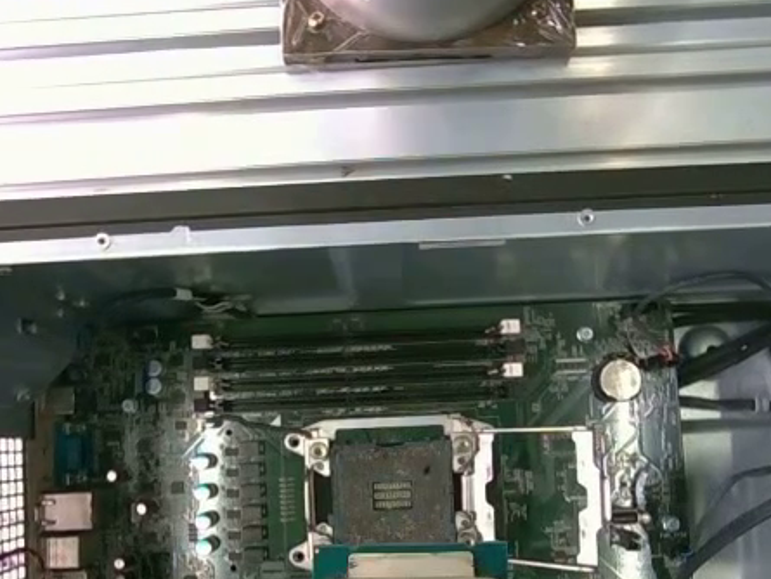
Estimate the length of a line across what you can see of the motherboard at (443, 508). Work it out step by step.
Real span: about 30.0 cm
Opposite edges: (43, 515), (683, 505)
Span in the image = sqrt((683 - 43)^2 + (515 - 505)^2) = 640 px
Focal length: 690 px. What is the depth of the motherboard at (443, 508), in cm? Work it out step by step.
Distance = focal length * real span / span in the image = 690 * 30.0 / 640 = 32.3 cm
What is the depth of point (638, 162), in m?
0.363
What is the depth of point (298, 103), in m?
0.377
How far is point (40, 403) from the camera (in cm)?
31.6
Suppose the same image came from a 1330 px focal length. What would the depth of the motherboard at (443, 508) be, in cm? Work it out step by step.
Distance = focal length * real span / span in the image = 1330 * 30.0 / 640 = 62.3 cm
